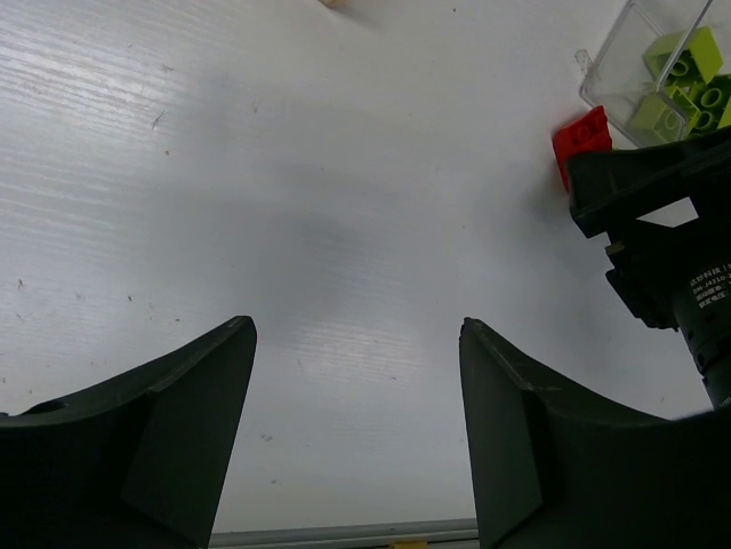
- the spot at (568, 347) depth estimate: 38.6 centimetres
- the spot at (446, 39) observed depth: 26.6 centimetres
- the spot at (613, 299) depth value: 38.6 centimetres
- the spot at (633, 245) camera range: 23.6 centimetres
- the spot at (270, 291) camera range: 27.8 centimetres
